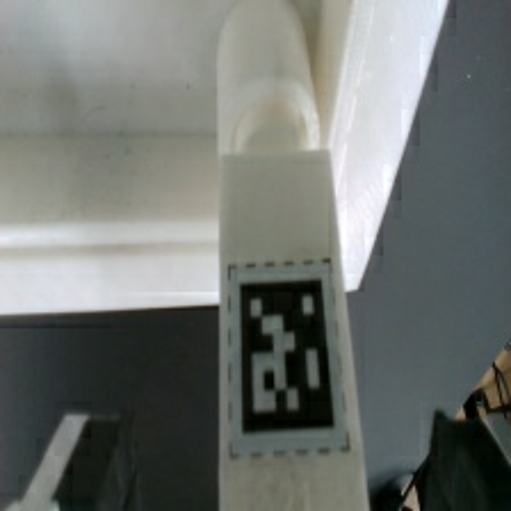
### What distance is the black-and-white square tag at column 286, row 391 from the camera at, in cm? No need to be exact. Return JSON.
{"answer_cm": 8}

